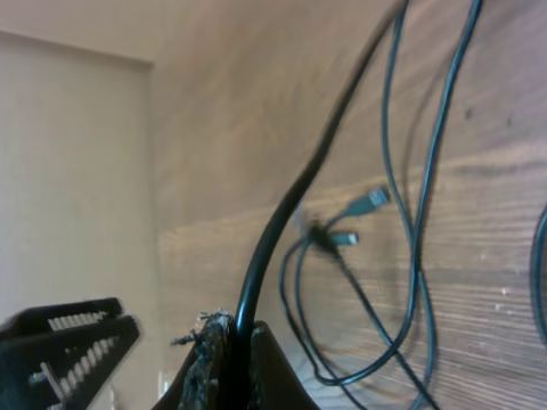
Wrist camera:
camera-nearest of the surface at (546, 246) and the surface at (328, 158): the surface at (546, 246)
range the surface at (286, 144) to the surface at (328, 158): 2.7 in
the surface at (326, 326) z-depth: 14.0 in
